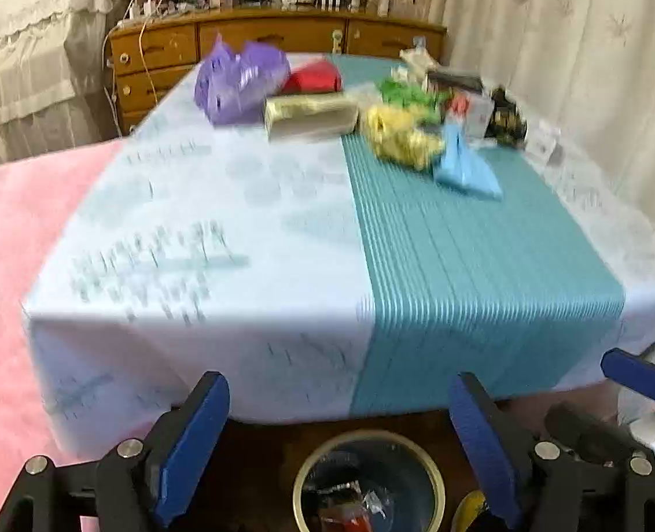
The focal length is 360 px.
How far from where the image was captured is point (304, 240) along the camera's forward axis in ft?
0.771

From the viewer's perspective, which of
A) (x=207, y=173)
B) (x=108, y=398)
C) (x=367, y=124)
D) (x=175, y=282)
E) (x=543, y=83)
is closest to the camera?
(x=175, y=282)

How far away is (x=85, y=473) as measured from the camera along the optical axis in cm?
6.4

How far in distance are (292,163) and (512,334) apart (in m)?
0.226

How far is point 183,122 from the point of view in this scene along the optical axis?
1.215 feet

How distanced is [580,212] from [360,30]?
3.267ft

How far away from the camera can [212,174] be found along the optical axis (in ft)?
0.944

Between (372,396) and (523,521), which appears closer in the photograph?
(523,521)

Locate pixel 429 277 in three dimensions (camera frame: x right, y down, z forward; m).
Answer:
(0.064, 0.007, 0.219)

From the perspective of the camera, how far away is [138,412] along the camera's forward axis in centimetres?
25.6

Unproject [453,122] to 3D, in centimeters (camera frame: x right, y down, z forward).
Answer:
(14.4, -16.7, 37.2)

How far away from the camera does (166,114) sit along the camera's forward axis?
395mm

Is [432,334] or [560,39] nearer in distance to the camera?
[432,334]

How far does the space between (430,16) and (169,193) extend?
1.336 m

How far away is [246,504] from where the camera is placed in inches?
24.59

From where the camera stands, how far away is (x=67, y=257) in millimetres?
211

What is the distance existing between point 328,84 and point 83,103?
3.699ft

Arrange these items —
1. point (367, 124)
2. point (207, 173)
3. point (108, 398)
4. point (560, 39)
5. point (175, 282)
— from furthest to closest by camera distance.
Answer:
point (560, 39)
point (367, 124)
point (207, 173)
point (108, 398)
point (175, 282)

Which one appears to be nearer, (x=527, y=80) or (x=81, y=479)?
(x=81, y=479)

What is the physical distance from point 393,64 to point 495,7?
42.1cm

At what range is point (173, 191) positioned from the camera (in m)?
0.269

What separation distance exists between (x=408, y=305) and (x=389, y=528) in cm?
65.6

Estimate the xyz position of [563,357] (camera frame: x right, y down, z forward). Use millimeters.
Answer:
(209, 78, 258)
